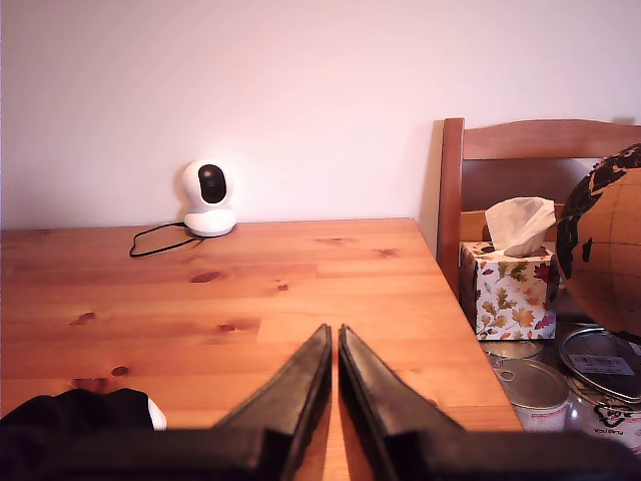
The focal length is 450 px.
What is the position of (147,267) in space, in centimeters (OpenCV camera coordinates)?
(-23.6, 3.5, 60.5)

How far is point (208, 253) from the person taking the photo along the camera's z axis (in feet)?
2.118

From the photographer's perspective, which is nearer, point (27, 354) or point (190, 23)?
point (27, 354)

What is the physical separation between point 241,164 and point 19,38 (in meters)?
0.385

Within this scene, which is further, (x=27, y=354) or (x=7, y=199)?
(x=7, y=199)

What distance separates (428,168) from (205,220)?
385 millimetres

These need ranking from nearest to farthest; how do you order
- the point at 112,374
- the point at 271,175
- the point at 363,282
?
the point at 112,374 → the point at 363,282 → the point at 271,175

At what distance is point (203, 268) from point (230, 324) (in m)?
0.149

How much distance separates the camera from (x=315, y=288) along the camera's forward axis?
0.543 metres

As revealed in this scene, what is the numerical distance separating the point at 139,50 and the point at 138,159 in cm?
17.3

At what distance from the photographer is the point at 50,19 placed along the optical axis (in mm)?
695

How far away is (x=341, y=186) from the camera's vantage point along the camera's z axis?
0.795 m

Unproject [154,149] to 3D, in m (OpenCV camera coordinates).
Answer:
(-0.289, -0.153, 0.770)

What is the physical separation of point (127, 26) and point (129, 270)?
1.264ft

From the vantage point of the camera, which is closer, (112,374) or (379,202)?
(112,374)

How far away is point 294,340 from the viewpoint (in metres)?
0.446

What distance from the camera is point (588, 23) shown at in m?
0.707

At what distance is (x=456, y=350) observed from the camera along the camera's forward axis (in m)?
0.431

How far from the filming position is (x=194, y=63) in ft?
2.373

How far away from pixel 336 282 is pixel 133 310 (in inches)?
9.11

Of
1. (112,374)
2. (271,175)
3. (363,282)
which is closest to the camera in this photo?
(112,374)

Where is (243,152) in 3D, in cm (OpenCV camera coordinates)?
(-14.0, -14.9, 77.5)

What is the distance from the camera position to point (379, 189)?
31.41 inches
